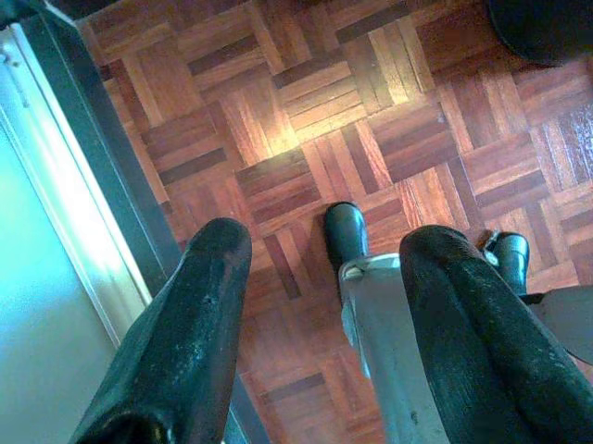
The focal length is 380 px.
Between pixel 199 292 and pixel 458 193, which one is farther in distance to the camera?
pixel 458 193

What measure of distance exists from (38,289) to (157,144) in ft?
0.939

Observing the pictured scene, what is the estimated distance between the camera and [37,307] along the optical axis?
0.466 meters

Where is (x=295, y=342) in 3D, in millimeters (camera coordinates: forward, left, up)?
(680, 6, -222)

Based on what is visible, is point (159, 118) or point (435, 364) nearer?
point (435, 364)

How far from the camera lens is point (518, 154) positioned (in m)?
0.640

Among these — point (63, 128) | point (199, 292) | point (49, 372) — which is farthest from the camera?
point (63, 128)

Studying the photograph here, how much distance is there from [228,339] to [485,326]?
0.044 m

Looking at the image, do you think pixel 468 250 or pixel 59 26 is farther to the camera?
pixel 59 26

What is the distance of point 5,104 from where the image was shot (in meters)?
0.520

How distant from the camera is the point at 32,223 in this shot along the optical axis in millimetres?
507

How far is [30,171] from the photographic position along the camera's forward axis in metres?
0.527

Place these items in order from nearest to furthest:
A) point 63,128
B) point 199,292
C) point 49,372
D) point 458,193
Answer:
point 199,292
point 49,372
point 63,128
point 458,193

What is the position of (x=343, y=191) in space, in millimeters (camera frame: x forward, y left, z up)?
(644, -78, 50)

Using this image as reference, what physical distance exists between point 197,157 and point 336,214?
25.6cm

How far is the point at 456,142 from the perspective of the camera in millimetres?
635

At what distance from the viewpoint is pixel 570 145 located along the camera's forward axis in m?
0.641

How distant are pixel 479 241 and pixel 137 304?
587mm

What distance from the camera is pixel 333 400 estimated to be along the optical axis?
0.694 meters

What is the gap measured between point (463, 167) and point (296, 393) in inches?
19.99

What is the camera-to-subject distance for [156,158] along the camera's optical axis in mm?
640

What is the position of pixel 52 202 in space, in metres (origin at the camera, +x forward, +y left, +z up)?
(0.546, 0.362, 0.028)

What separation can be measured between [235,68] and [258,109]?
0.077 meters
